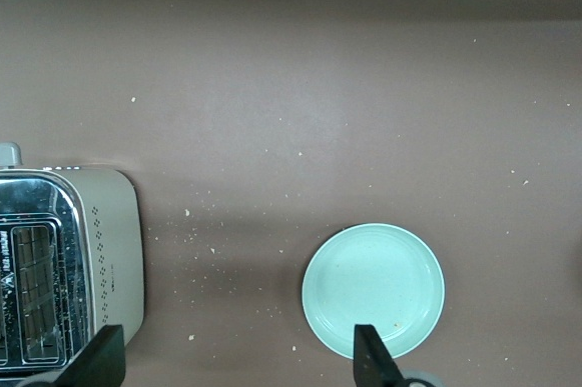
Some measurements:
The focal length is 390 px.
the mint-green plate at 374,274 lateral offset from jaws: right: 16.6cm
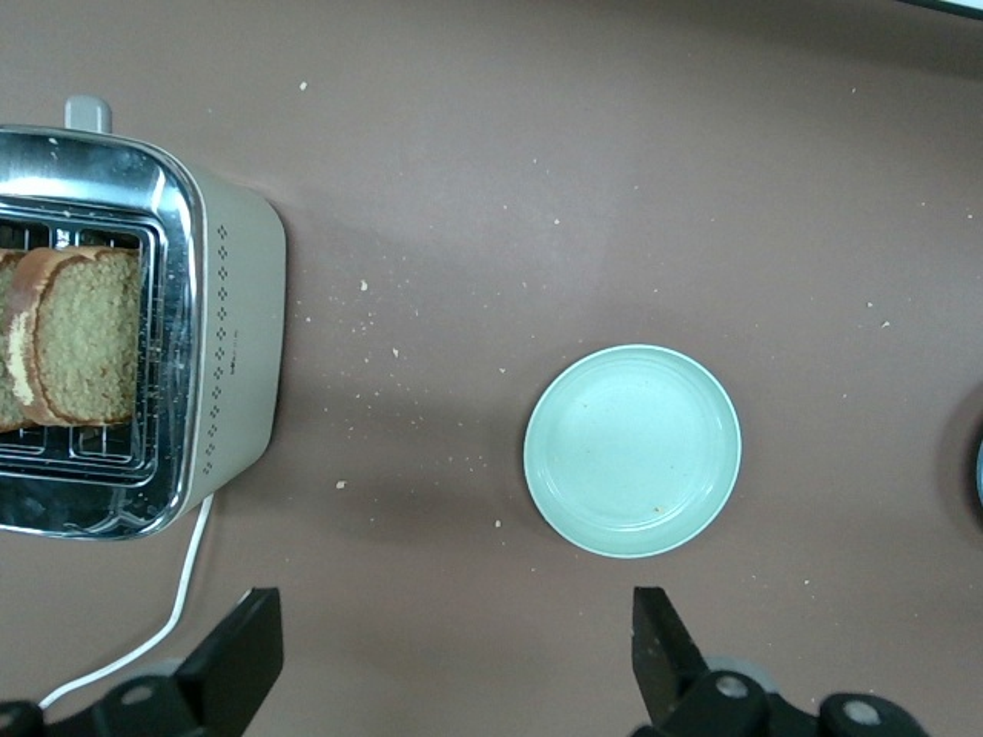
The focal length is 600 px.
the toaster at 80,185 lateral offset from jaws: left: 23.0cm
